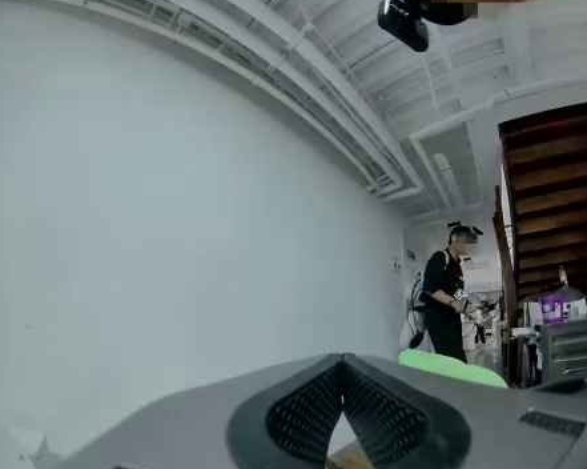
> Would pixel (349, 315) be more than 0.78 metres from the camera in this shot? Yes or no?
yes
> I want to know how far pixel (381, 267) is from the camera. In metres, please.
1.865 metres, roughly.
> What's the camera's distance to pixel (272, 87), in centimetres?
About 121.9 centimetres from the camera.
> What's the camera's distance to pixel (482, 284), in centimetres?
275.2 centimetres, roughly.
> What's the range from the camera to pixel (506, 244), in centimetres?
It's 187.2 centimetres away.
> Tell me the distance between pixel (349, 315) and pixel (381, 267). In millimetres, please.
It comes to 720 millimetres.
